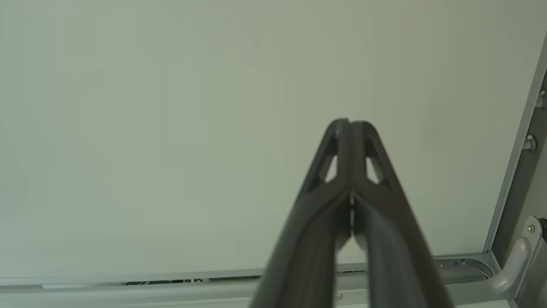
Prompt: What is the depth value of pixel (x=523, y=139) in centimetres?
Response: 71.7

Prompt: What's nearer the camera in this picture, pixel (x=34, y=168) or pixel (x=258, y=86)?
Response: pixel (x=258, y=86)

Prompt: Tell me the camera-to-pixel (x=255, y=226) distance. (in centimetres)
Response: 88.0

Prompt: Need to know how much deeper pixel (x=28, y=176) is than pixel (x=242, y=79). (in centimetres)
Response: 14.7

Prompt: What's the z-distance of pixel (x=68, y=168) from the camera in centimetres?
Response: 80.6

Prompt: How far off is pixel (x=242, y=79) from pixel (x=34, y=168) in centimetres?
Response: 43.3

